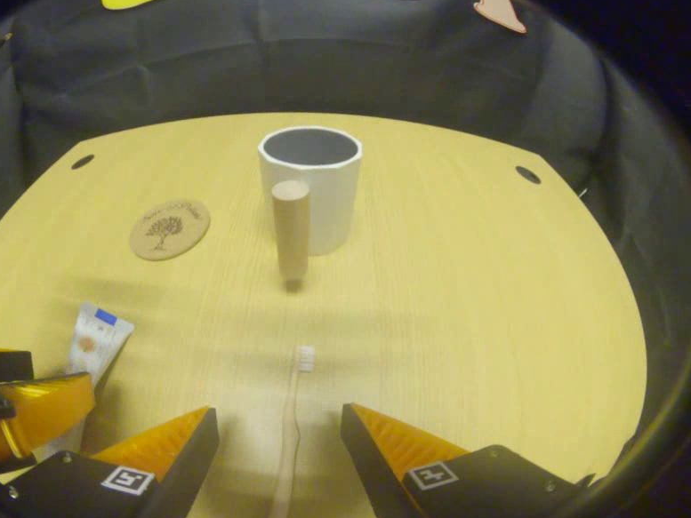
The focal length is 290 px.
> Tell me how far into the scene point (x=483, y=230) sits, measured from the camera. Report lengths in inches. Just the number.
11.7
> point (x=319, y=297) or point (x=335, y=370) nearer to camera
point (x=335, y=370)
> How much distance lies between point (x=319, y=297) and point (x=198, y=376), point to point? Report lengths in inches. Just the number.
4.5
> Given 15 inches, is point (x=198, y=376) nearer the camera than that? Yes or no?
Yes
